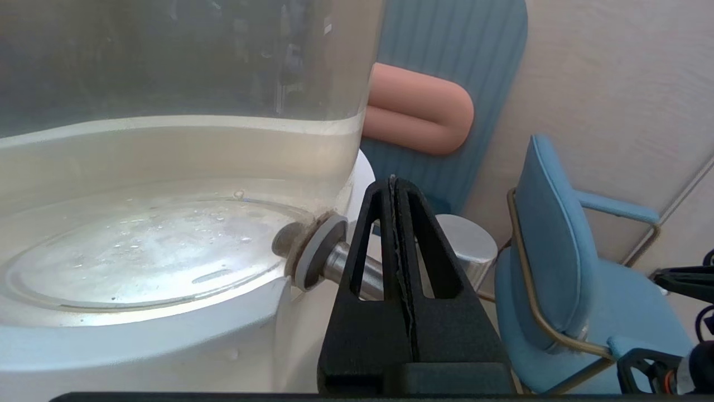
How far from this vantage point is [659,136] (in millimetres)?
968

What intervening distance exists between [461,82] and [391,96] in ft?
0.639

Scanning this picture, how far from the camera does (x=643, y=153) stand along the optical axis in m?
1.001

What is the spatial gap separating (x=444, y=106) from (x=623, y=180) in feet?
1.860

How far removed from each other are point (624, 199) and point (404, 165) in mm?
660

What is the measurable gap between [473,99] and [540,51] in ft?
0.652

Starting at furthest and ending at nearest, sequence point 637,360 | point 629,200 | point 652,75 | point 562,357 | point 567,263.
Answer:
1. point 629,200
2. point 652,75
3. point 562,357
4. point 567,263
5. point 637,360

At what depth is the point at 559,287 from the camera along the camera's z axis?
25.73 inches

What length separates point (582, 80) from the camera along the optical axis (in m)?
0.949

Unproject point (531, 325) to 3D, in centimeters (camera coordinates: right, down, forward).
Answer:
(36.7, 25.5, 76.7)

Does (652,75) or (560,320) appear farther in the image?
(652,75)

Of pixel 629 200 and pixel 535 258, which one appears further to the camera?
pixel 629 200

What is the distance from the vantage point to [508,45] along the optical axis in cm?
93.5

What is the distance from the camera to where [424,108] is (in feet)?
3.404

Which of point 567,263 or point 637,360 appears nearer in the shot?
point 637,360

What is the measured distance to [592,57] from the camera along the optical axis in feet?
2.999

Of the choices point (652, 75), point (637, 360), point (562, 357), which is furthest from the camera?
point (652, 75)

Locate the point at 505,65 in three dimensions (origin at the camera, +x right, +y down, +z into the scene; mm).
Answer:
(389, -370, 964)

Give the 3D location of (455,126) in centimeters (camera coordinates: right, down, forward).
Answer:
(28.2, -22.7, 105.8)

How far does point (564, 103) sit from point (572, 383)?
703mm

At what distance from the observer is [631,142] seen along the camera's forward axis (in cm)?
99.4

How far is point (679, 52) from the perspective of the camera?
86.2 cm

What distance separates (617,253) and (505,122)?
0.548 m
